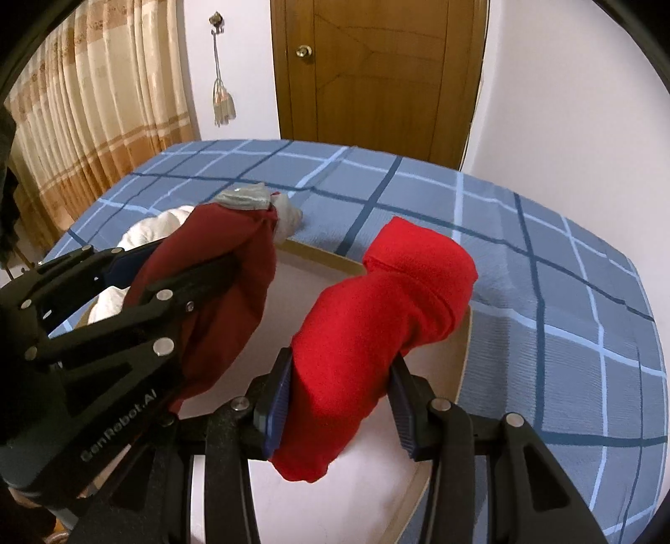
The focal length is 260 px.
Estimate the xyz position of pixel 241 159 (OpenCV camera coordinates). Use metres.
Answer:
(-0.171, -0.228, 0.390)

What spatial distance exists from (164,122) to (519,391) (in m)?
1.400

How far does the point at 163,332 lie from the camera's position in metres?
0.075

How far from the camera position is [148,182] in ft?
1.226

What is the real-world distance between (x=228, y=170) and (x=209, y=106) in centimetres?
96.0

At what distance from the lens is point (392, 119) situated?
965 mm

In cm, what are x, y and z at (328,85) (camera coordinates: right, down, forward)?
(-4.4, -87.1, 85.2)

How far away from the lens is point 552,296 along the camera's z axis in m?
0.205

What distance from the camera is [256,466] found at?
0.417ft

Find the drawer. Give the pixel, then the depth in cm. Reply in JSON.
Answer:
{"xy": [318, 253], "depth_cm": 20.6}

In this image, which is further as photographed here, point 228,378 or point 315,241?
point 315,241

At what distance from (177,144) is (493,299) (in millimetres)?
764

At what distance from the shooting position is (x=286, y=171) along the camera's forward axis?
1.142 ft

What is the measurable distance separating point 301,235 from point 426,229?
155 mm

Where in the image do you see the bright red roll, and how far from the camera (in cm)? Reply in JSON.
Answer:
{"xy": [385, 331], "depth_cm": 10.2}

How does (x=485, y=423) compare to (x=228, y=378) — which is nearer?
(x=485, y=423)

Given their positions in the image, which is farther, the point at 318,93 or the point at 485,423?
the point at 318,93

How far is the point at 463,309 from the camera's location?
4.45 inches

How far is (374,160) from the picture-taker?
374 millimetres

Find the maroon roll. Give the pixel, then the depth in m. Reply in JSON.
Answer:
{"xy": [243, 303], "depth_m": 0.129}
